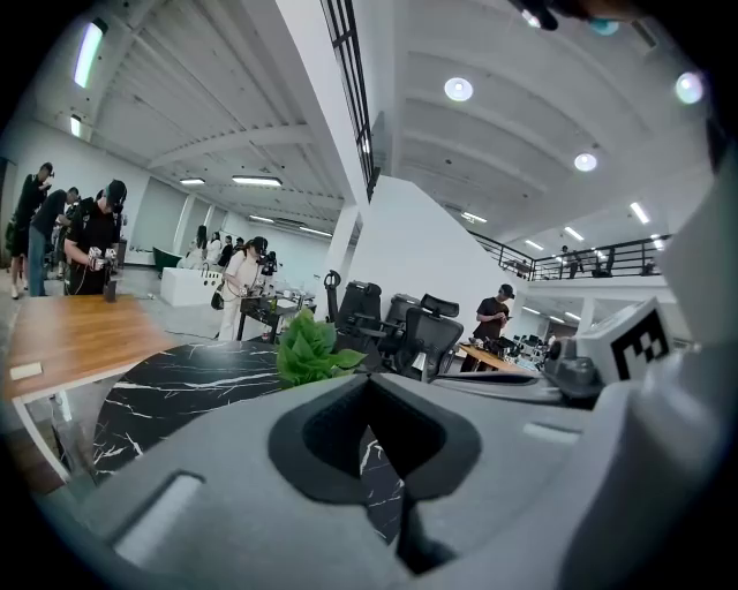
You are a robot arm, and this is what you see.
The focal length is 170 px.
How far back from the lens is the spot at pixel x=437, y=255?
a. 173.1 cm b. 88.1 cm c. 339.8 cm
c
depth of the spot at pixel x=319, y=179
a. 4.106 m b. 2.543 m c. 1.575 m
b
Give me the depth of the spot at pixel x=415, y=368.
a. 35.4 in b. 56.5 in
b
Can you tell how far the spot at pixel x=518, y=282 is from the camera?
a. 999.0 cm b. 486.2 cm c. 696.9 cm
b
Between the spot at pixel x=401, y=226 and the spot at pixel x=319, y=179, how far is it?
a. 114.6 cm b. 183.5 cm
b
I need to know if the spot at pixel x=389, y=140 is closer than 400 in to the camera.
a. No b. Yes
b
